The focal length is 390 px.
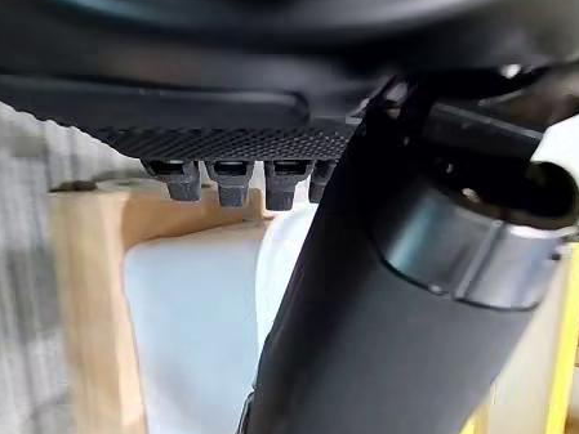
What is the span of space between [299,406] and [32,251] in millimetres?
658

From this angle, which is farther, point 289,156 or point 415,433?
point 289,156

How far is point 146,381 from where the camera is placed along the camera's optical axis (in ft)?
1.75

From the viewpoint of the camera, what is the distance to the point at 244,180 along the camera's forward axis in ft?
0.53

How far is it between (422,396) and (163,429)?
569mm

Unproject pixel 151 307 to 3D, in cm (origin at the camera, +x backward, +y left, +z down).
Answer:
(-48.7, 17.8, 11.7)

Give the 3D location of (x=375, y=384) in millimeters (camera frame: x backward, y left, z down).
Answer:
(-61, -13, 26)

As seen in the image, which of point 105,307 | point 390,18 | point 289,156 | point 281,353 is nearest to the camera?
point 390,18

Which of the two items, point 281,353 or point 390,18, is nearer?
point 390,18

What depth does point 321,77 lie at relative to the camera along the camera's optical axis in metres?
0.06

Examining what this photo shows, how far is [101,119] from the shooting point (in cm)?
6.8

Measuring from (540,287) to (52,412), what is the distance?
30.07 inches

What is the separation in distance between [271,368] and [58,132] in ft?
2.21

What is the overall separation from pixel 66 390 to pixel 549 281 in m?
0.76

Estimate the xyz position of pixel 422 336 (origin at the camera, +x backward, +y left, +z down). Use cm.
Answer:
(-5.8, -1.9, 1.8)

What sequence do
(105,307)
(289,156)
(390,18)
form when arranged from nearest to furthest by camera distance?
(390,18)
(289,156)
(105,307)

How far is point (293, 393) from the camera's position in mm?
65

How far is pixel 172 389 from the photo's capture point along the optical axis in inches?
19.10

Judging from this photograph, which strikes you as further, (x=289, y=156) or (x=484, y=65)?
(x=289, y=156)

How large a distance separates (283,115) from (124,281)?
523mm

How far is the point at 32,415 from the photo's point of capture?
1.920ft

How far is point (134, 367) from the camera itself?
21.20 inches

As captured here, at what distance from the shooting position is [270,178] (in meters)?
0.16
